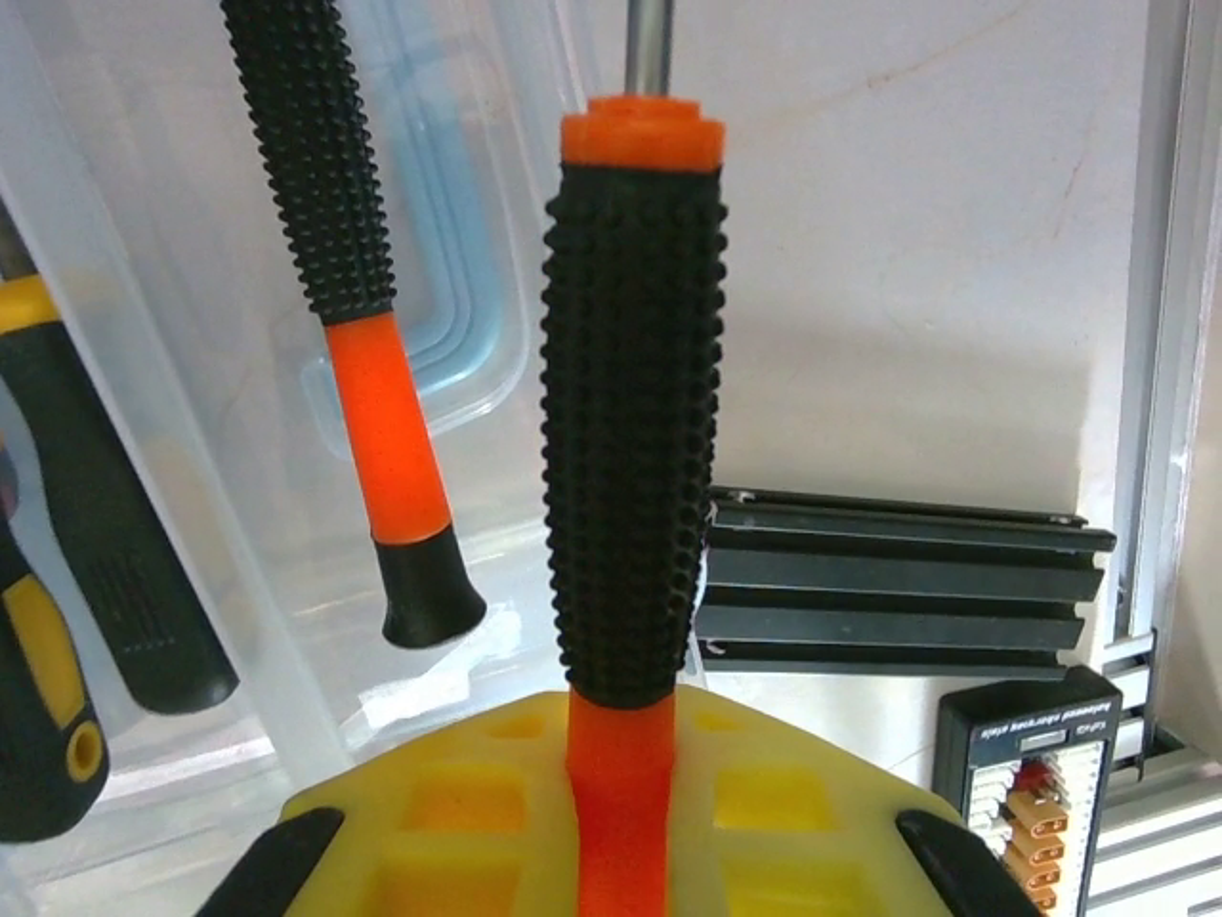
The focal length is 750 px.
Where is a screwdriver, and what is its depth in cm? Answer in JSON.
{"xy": [125, 564], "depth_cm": 9.7}
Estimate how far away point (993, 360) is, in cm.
25.1
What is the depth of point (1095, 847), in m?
0.314
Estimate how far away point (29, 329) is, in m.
0.088
